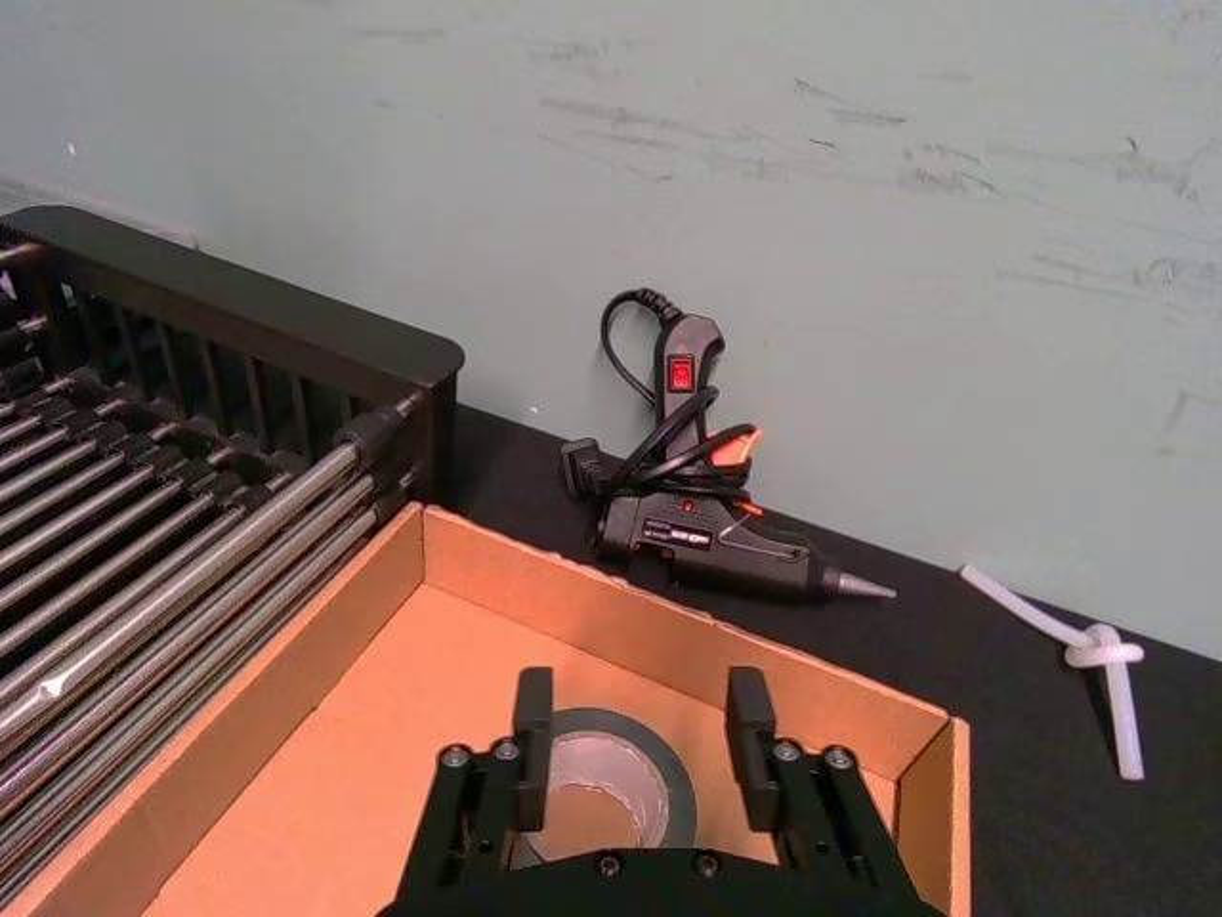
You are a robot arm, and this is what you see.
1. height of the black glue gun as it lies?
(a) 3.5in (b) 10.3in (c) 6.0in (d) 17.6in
a
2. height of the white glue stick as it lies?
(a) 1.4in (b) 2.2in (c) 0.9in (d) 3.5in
c
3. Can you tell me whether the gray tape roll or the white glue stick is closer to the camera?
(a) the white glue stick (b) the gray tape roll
b
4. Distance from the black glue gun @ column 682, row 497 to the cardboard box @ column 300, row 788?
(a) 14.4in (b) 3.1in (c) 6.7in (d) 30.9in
c
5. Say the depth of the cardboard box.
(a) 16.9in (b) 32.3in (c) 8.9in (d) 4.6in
c
